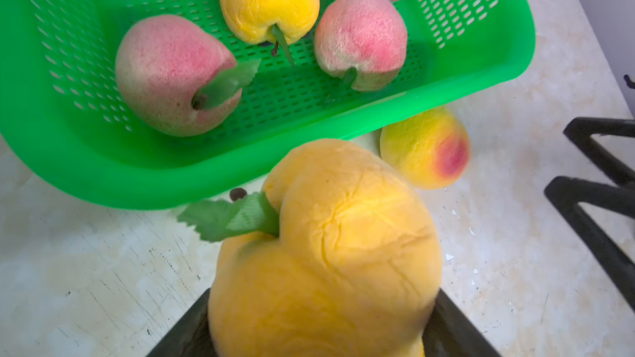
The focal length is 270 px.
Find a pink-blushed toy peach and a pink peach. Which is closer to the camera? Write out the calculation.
Pink-blushed toy peach: at (426, 145), depth ≈ 21.7 cm
Pink peach: at (172, 58), depth ≈ 15.4 cm
Compare the depths: 15.4 < 21.7
Answer: pink peach
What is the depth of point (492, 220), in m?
0.31
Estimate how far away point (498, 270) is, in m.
0.29
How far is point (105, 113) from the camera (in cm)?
15.8
